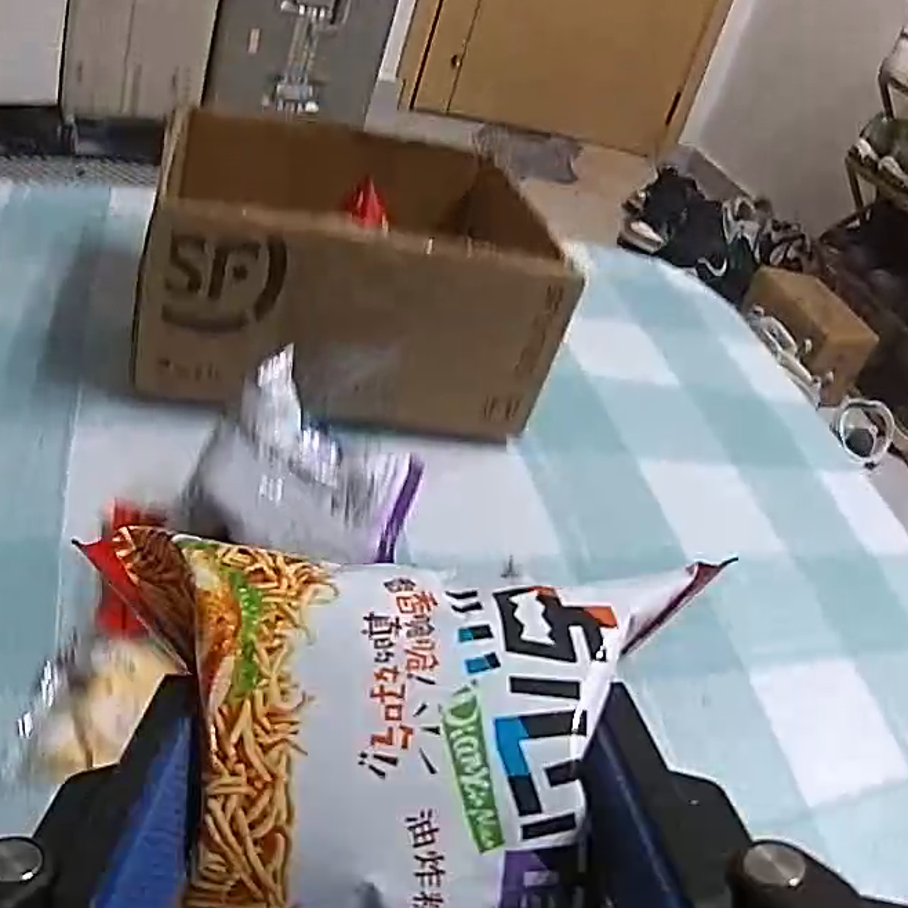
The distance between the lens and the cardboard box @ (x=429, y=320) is 47.0 centimetres.
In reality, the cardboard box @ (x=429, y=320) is 23.6 centimetres wide.
